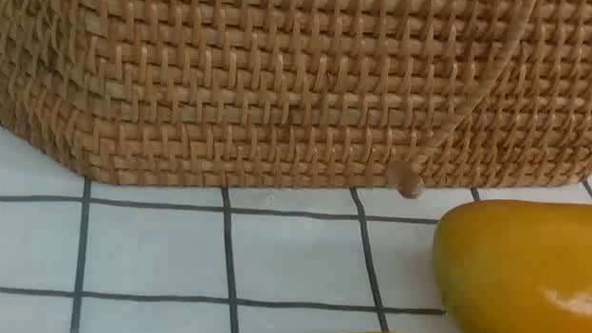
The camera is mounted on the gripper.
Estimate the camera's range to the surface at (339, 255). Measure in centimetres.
approx. 29.7 cm
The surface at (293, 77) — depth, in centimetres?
approx. 28.5 cm
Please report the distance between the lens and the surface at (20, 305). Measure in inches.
approx. 9.9 in
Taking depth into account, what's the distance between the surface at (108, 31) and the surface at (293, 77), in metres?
approx. 0.062 m
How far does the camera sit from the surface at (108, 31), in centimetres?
approx. 26.1 cm
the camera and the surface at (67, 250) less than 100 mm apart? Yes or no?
no
